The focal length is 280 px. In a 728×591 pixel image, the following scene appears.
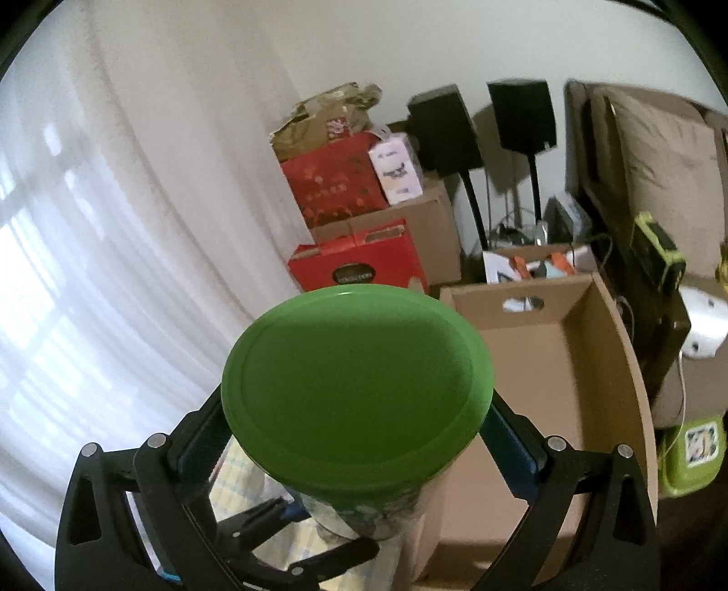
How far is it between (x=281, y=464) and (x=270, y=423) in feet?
0.047

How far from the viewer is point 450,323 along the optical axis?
0.098m

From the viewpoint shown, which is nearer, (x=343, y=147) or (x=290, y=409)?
(x=290, y=409)

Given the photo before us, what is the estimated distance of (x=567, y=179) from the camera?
29.53 inches

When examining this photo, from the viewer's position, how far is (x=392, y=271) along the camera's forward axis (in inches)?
26.62

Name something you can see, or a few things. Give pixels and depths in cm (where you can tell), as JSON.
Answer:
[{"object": "headboard cushion", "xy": [659, 172]}, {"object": "curtain", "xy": [91, 272]}, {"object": "green lid", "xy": [355, 386], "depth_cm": 8.6}]

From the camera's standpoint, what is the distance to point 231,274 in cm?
52.1

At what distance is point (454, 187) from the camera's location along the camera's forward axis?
0.924m

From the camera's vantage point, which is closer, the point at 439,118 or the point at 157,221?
the point at 157,221

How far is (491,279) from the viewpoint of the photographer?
63.7cm

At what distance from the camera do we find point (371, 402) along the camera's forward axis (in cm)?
8.1

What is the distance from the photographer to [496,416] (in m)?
0.081

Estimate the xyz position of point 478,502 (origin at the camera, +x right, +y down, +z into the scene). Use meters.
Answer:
(0.136, 0.222, 0.230)

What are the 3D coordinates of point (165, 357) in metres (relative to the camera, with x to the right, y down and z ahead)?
(-0.386, 0.112, 0.463)

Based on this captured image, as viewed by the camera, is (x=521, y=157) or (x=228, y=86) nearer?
(x=228, y=86)

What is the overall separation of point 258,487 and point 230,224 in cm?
47.7

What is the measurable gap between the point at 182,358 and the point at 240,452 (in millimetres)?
227

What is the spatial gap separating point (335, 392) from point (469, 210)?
105.7cm
